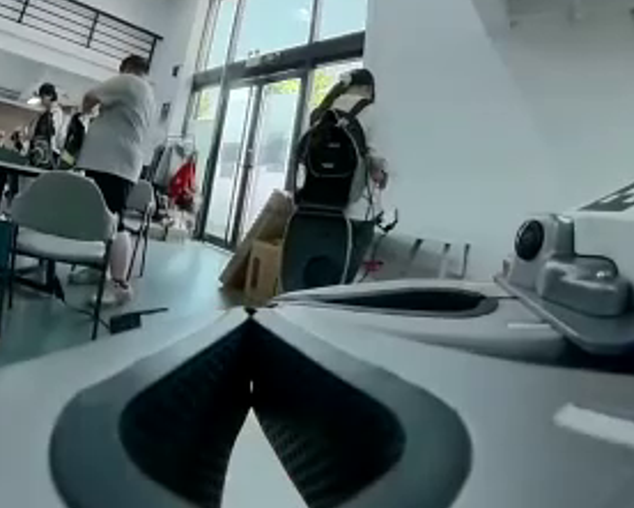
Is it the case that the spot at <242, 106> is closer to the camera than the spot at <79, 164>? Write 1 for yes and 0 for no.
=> 0
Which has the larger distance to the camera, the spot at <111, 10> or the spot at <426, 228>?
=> the spot at <111, 10>
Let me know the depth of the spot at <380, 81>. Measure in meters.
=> 2.91 meters
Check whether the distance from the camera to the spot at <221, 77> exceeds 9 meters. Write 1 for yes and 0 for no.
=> 0
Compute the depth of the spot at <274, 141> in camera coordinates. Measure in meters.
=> 4.14 meters
